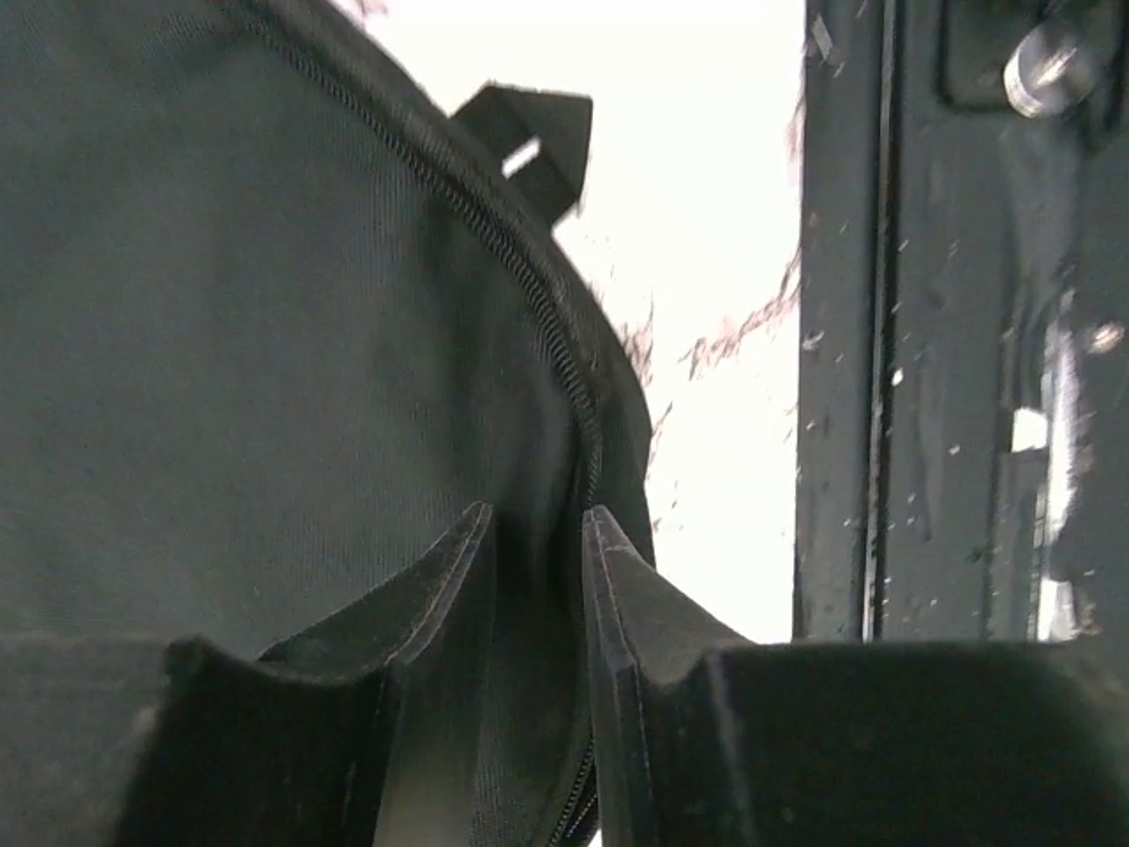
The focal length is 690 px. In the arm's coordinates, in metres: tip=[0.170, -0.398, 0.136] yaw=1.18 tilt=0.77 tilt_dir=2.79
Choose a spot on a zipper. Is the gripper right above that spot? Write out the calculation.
Zipper: at (445, 168)
Spot straight below the gripper: (564, 446)
Offset right in the image ~ -0.032 m
Offset up in the image ~ 0.089 m
Image right, in the arm's axes = (cos(yaw), sin(yaw)) = (cos(1.18), sin(1.18)) = (0.381, 0.925)
Image up, in the arm's axes = (-sin(yaw), cos(yaw)) = (-0.925, 0.381)
Move = offset right * image right + offset up * image up = -0.032 * (0.381, 0.925) + 0.089 * (-0.925, 0.381) = (-0.095, 0.004) m
Goal = tip + move = (0.170, -0.398) + (-0.095, 0.004) = (0.075, -0.394) m
Distance to move = sqrt((-0.095)**2 + 0.004**2) = 0.095 m
Lined up (within 0.02 m)? 0.095 >= 0.02, so no
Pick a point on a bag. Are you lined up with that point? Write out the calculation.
Bag: at (256, 422)
Spot straight below the gripper: (564, 446)
Offset right in the image ~ -0.097 m
Offset up in the image ~ 0.014 m
Image right, in the arm's axes = (cos(yaw), sin(yaw)) = (cos(1.18), sin(1.18)) = (0.381, 0.925)
Image up, in the arm's axes = (-sin(yaw), cos(yaw)) = (-0.925, 0.381)
Move = offset right * image right + offset up * image up = -0.097 * (0.381, 0.925) + 0.014 * (-0.925, 0.381) = (-0.050, -0.084) m
Goal = tip + move = (0.170, -0.398) + (-0.050, -0.084) = (0.120, -0.482) m
Distance to move = sqrt((-0.050)**2 + (-0.084)**2) = 0.098 m
Lined up (within 0.02 m)? 0.098 >= 0.02, so no
